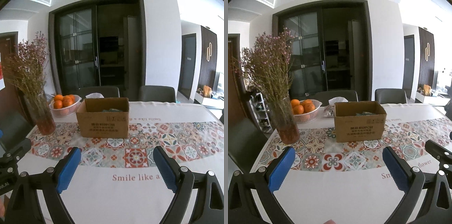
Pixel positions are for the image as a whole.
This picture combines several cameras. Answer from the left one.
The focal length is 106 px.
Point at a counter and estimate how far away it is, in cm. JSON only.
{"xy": [192, 110], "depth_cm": 71.8}
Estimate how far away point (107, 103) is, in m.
0.561
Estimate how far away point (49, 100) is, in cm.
158.6
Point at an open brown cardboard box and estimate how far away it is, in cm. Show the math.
Pixel: (104, 118)
Endpoints: (76, 116), (128, 118)
Apparent span = √((128 − 76)² + (118 − 116)²) = 52 px
Actual span ≈ 22.8 cm
Distance from the camera = focal length × actual span ÷ apparent span = 106 × 22.8 ÷ 52 = 46.5 cm
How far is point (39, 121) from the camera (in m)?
0.481
